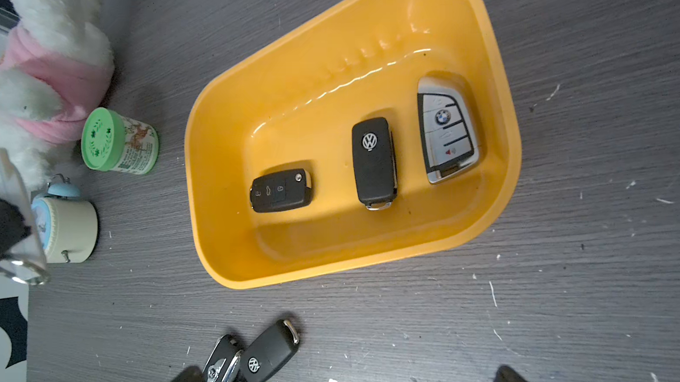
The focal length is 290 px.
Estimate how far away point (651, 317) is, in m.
0.17
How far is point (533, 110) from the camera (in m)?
0.20
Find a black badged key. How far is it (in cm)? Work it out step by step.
Location: (374, 162)
Edge pixels: (369, 119), (379, 206)
Apparent size = sqrt((379 - 369)**2 + (206 - 119)**2) = 88 px
True size ~ 6.6 cm
Depth = focal length * true size / apparent size = 290 * 6.6 / 88 = 21.8 cm
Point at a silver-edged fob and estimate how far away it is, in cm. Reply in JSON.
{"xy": [447, 130], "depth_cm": 21.1}
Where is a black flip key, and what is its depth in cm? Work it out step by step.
Location: (280, 190)
Edge pixels: (276, 172), (284, 210)
Apparent size = sqrt((284 - 276)**2 + (210 - 172)**2) = 39 px
True size ~ 3.4 cm
Depth = focal length * true size / apparent size = 290 * 3.4 / 39 = 25.3 cm
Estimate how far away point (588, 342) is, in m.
0.18
